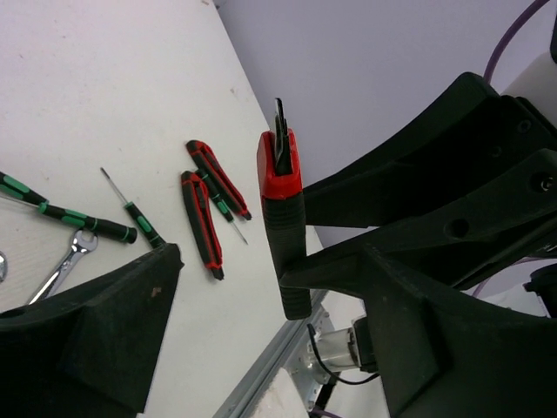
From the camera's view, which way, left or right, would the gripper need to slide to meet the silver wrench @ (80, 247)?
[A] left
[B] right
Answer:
A
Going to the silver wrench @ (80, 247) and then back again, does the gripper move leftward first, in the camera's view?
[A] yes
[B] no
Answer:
A
